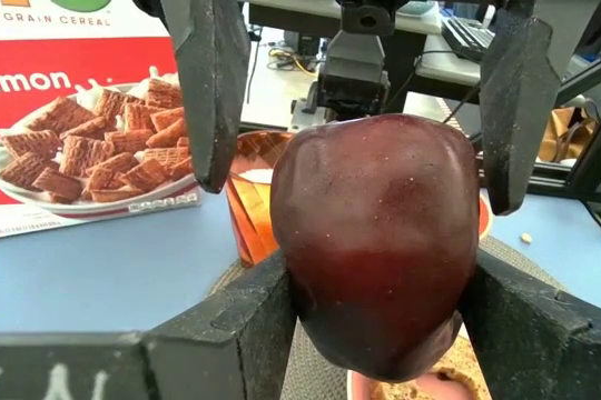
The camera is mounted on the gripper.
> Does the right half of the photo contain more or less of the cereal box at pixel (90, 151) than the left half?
less
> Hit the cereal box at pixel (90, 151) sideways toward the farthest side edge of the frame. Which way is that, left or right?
right
